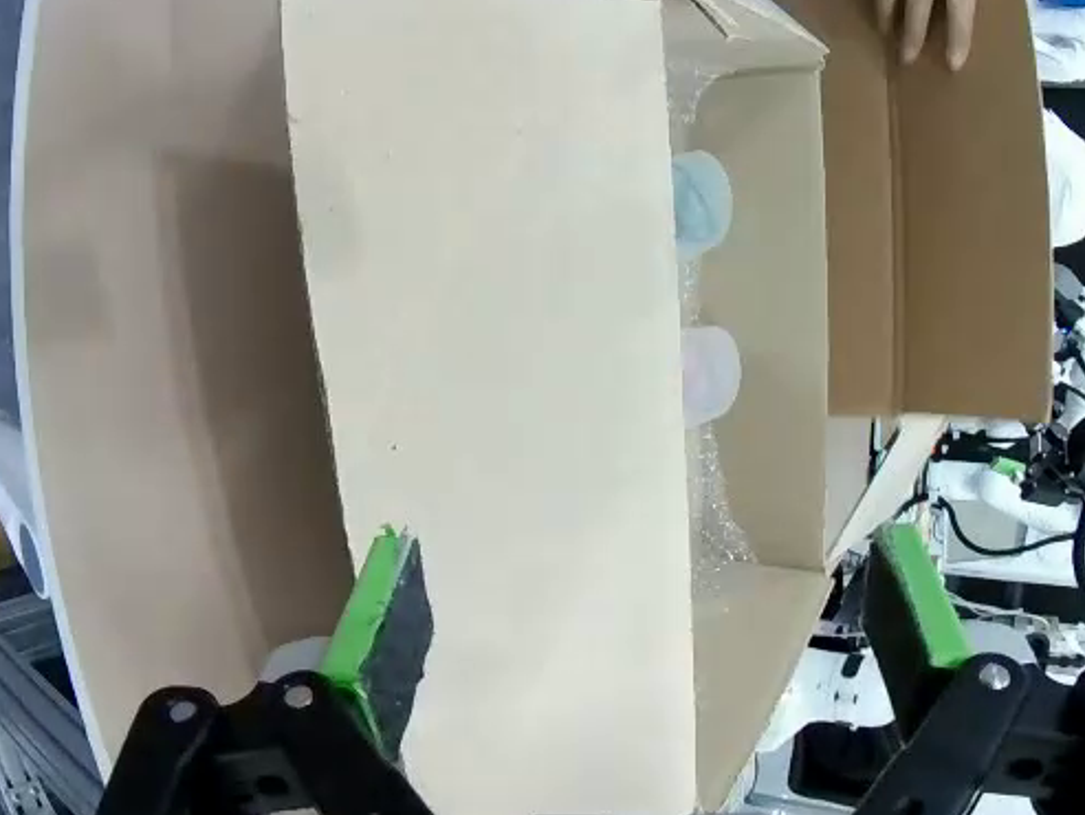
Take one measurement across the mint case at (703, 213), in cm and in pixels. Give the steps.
Physical size ≈ 6.0 cm
Edge pixels: (699, 150), (706, 251)
Size in pixels = sqrt((706 - 699)^2 + (251 - 150)^2) = 101 px
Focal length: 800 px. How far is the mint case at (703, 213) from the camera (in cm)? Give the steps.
Distance from the camera = focal length * physical size / size in pixels = 800 * 6.0 / 101 = 47.5 cm
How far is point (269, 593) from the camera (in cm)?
24.6
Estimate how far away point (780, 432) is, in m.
0.521
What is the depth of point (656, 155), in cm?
25.8
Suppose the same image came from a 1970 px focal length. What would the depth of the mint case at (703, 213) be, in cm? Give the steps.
Distance from the camera = focal length * physical size / size in pixels = 1970 * 6.0 / 101 = 117.0 cm
